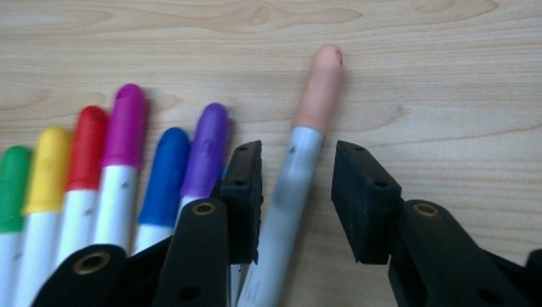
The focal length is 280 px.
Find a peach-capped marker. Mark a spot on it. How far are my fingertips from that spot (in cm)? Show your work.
Where the fingertips would meet: at (292, 169), depth ≈ 11.2 cm
Peach-capped marker: at (320, 82), depth ≈ 13.2 cm
Ahead = object depth - fingertip depth = 13.2 - 11.2 = 2.0 cm
Right of the fingertips ≈ 1.5 cm
Down from the fingertips ≈ -4.0 cm
Straight-line distance = √(ahead² + right² + down²) = √(2.0² + 1.5² + (-4.0)²) = 4.7 cm
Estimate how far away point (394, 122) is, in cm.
13.1
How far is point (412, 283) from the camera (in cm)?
6.2
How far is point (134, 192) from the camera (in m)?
0.136
